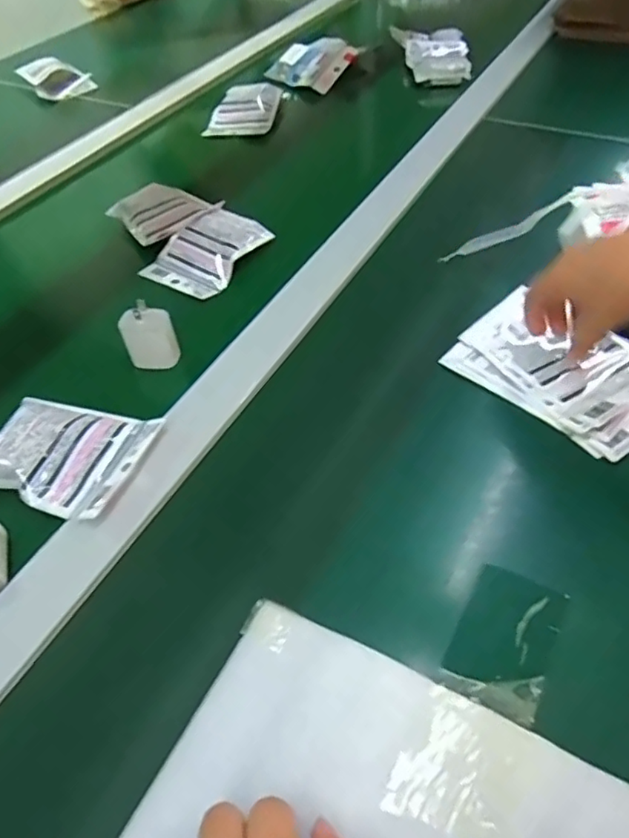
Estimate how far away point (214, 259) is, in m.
0.62
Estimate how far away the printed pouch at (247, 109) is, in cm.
87.1
